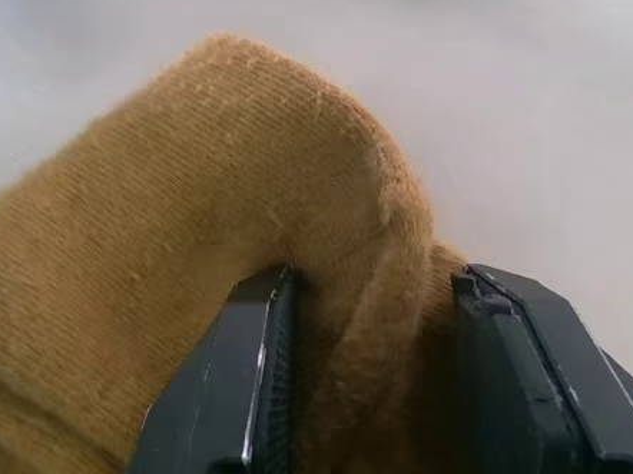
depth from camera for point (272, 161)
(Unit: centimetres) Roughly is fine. 9 centimetres
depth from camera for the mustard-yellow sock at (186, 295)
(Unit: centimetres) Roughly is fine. 9 centimetres
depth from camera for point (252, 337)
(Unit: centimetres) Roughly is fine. 7 centimetres
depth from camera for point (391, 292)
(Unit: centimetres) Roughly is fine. 8 centimetres
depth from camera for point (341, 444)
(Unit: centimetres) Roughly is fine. 8 centimetres
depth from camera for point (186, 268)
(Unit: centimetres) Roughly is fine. 9 centimetres
